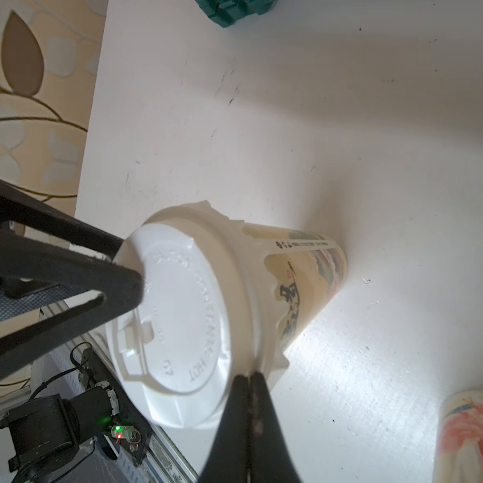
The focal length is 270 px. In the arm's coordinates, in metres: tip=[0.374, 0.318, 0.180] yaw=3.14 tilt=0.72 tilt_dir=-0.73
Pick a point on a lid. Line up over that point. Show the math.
Lid: at (171, 343)
Where the gripper would land: (274, 365)
Offset right in the picture: about -0.041 m
Offset up in the picture: about 0.006 m
Picture right, in the arm's axes = (cos(yaw), sin(yaw)) = (cos(3.14), sin(3.14)) = (-1.000, 0.002)
Picture up, in the arm's axes = (-sin(yaw), cos(yaw)) = (-0.002, -1.000)
Move = offset right * picture right + offset up * picture up = -0.041 * (-1.000, 0.002) + 0.006 * (-0.002, -1.000) = (0.041, -0.006) m
Goal = tip + move = (0.374, 0.318) + (0.041, -0.006) = (0.415, 0.312) m
Distance to move = sqrt(0.041^2 + (-0.006)^2) = 0.041 m
Already lined up (within 0.02 m)? 0.041 >= 0.02, so no
